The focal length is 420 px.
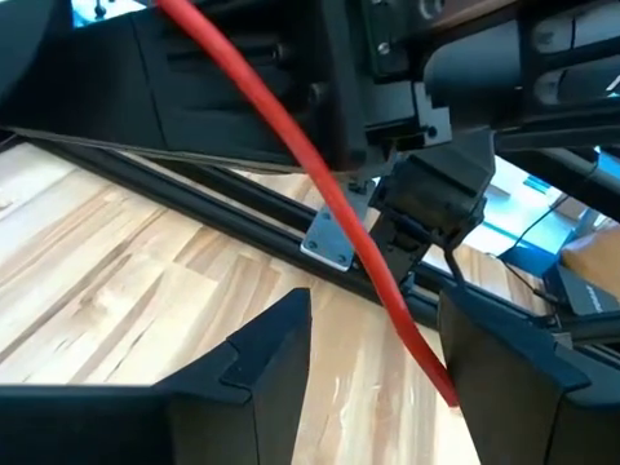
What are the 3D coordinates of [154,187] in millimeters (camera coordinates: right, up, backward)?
(-146, 42, -401)

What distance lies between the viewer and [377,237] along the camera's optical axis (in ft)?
1.214

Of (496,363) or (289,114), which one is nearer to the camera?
(496,363)

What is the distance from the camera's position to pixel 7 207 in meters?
0.339

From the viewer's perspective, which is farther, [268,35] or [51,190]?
[51,190]

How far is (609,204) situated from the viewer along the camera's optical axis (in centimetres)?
63.2

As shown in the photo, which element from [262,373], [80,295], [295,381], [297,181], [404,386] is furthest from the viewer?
[297,181]

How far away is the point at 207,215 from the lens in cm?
40.0

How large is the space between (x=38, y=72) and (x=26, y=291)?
257mm

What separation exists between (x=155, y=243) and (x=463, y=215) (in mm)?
257

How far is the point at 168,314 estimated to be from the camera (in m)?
0.316

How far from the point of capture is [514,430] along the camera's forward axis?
6.6 centimetres

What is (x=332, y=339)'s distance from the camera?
0.352 meters

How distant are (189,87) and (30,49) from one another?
0.029 metres

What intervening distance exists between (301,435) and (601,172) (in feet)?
1.993

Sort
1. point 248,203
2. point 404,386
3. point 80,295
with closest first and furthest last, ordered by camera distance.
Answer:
point 80,295
point 404,386
point 248,203

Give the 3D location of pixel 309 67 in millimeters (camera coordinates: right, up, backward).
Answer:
(0, 37, -93)

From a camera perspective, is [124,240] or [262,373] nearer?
[262,373]

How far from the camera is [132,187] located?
15.79 inches

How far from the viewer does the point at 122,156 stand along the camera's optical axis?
15.88 inches

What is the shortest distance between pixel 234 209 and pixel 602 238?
3.641 ft

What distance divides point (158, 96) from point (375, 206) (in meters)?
0.283

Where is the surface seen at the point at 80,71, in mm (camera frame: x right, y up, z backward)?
(-48, 34, -89)
